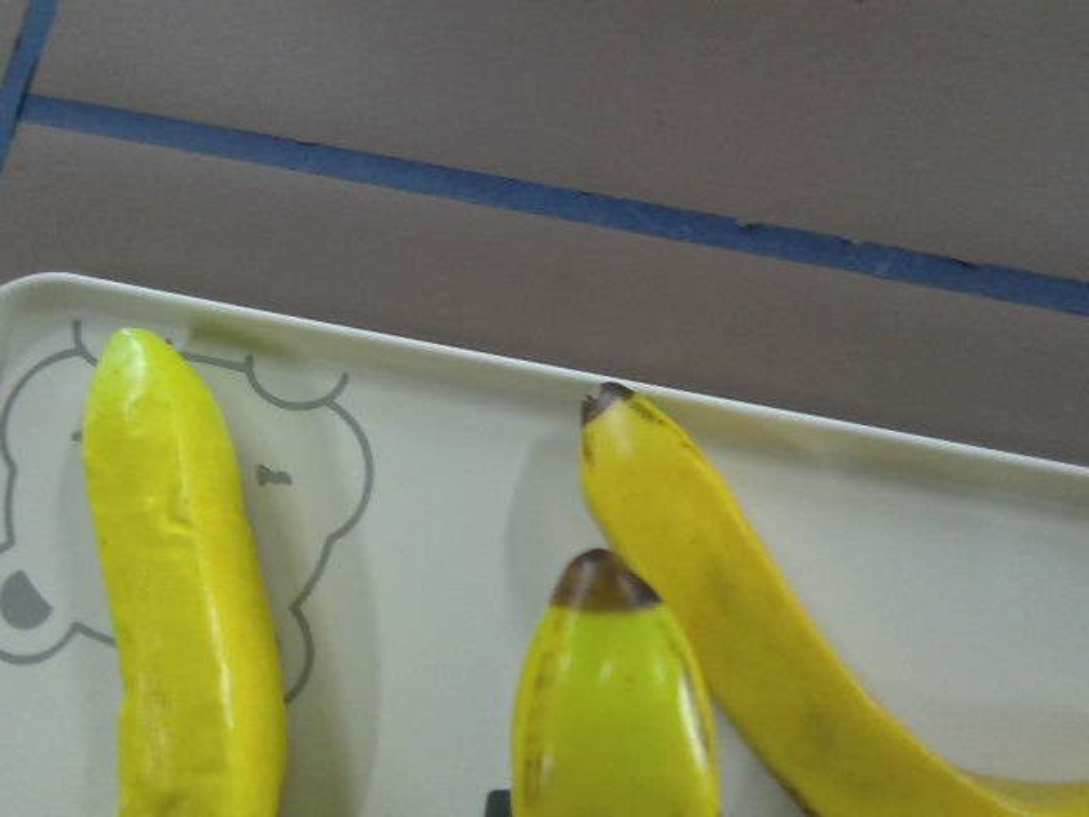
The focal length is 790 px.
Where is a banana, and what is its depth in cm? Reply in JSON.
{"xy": [615, 727], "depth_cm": 13.0}
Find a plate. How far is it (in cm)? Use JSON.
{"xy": [410, 468], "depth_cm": 22.4}
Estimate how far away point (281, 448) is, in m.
0.23
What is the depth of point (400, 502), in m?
0.22
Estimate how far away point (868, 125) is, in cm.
23.3
